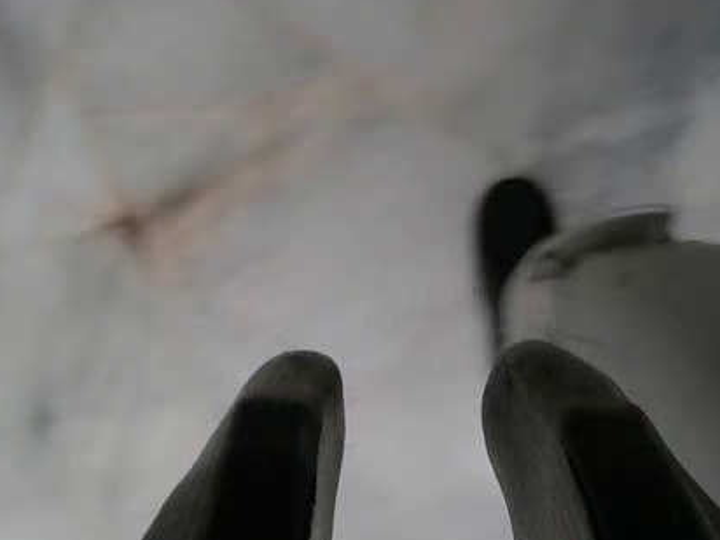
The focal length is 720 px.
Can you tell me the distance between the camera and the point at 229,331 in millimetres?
659

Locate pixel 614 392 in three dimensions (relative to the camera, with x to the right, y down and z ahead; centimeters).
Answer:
(2.9, 1.4, 8.2)

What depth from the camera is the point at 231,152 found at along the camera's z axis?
63.4 centimetres

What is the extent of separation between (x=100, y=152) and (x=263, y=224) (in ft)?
0.54

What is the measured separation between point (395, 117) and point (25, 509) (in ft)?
1.91

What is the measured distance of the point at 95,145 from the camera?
661mm

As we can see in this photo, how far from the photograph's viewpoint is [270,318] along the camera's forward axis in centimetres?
65.1

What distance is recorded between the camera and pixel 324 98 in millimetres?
617

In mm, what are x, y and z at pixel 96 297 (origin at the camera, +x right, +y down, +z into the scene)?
(-252, 27, 685)

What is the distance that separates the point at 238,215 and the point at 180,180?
61 mm

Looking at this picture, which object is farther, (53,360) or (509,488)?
(53,360)

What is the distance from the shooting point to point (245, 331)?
2.153ft

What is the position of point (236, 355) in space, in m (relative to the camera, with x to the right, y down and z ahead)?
(-0.114, 0.080, 0.661)

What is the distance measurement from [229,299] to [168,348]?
0.08 meters

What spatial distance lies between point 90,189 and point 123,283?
9.2cm

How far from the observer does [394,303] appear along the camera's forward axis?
2.081 ft

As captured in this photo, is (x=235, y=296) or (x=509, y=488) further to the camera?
(x=235, y=296)

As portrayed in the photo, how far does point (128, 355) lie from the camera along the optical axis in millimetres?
687

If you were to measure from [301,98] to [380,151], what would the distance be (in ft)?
0.26

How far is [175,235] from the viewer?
65.4 centimetres
